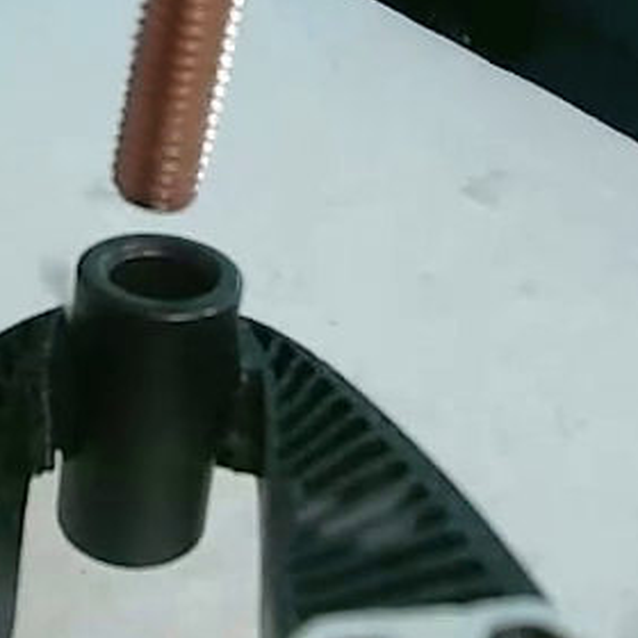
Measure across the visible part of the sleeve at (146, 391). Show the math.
True span: about 4.2 cm
Endpoints: (146, 233), (146, 568)
Span in the image = 568 - 233 = 335 px
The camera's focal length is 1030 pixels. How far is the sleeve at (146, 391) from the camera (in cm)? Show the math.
Depth = focal length * true span / span in the image = 1030 * 4.2 / 335 = 12.9 cm
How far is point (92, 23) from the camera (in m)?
0.41
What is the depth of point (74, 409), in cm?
12.4
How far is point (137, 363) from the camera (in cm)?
11.7
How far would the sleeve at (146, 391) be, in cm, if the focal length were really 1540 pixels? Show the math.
Depth = focal length * true span / span in the image = 1540 * 4.2 / 335 = 19.3 cm
